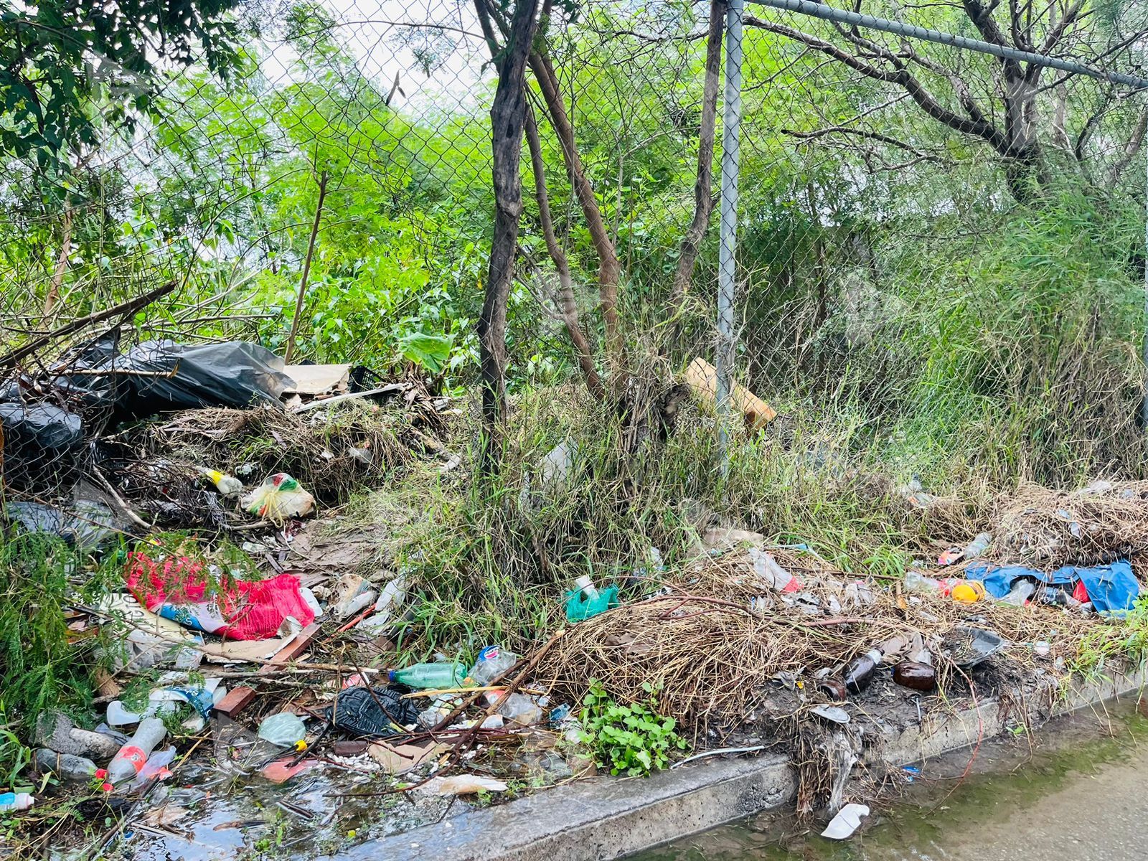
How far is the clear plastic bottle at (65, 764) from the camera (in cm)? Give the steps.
Opposite edges: (33, 758), (95, 773)
Physical size: about 15.6 cm
Size in pixels = sqrt((95 - 33)^2 + (773 - 758)^2) = 64 px
Focal length: about 850 px
Distance from the camera = focal length * physical size / size in pixels = 850 * 15.6 / 64 = 207.2 cm
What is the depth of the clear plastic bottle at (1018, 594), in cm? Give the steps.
Opposite edges: (1026, 578), (1001, 605)
Physical size: about 14.3 cm
Size in pixels = sqrt((1026 - 1001)^2 + (605 - 578)^2) = 37 px
Distance from the camera = focal length * physical size / size in pixels = 850 * 14.3 / 37 = 328.5 cm
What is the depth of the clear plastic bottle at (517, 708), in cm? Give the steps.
Opposite edges: (484, 697), (542, 714)
Physical size: about 17.1 cm
Size in pixels = sqrt((542 - 484)^2 + (714 - 697)^2) = 60 px
Distance from the camera = focal length * physical size / size in pixels = 850 * 17.1 / 60 = 242.3 cm
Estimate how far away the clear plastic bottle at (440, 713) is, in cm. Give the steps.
Opposite edges: (422, 727), (457, 695)
Physical size: about 13.4 cm
Size in pixels = sqrt((457 - 422)^2 + (727 - 695)^2) = 47 px
Distance from the camera = focal length * physical size / size in pixels = 850 * 13.4 / 47 = 242.3 cm
